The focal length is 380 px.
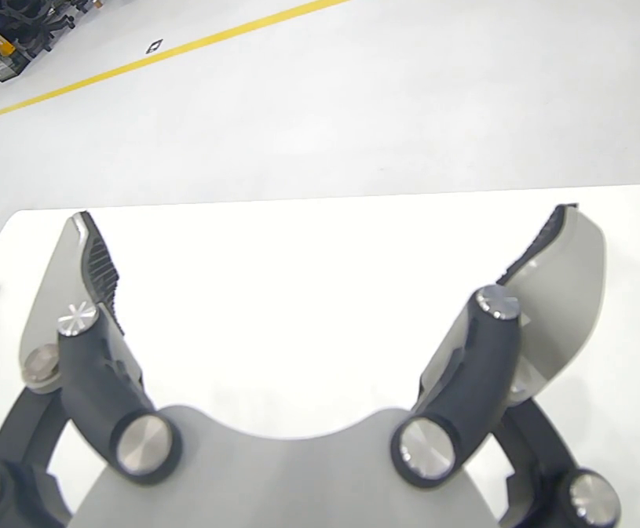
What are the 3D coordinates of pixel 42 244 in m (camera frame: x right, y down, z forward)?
(-0.456, -0.028, 0.580)

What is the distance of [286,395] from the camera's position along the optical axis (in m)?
0.332

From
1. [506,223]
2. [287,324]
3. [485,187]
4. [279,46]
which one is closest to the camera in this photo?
[506,223]

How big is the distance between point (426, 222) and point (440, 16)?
1317 millimetres

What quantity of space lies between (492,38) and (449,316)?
47.90 inches

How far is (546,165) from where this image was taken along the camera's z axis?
90.3 centimetres

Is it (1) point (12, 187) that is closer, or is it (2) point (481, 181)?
(2) point (481, 181)

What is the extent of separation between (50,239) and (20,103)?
10.404ft

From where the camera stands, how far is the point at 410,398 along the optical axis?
0.292 meters

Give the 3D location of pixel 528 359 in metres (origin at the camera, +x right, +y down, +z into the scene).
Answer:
(0.042, 0.020, 0.082)

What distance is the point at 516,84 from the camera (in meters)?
1.020

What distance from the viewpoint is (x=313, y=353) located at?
1.097 ft

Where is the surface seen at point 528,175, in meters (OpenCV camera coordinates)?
(0.514, -0.216, 0.917)

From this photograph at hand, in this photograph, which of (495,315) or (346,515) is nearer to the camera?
(346,515)

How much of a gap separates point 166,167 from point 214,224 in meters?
1.297

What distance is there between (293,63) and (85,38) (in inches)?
99.50

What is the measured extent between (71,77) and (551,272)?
3394 millimetres

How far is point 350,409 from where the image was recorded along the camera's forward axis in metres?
0.307

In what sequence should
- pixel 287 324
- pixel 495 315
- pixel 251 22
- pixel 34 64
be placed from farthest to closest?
pixel 34 64, pixel 251 22, pixel 287 324, pixel 495 315

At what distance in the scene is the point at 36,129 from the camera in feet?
7.627

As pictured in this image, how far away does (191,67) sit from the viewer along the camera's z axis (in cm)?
182.7

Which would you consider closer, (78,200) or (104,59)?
(78,200)

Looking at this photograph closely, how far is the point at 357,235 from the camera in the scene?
353 mm
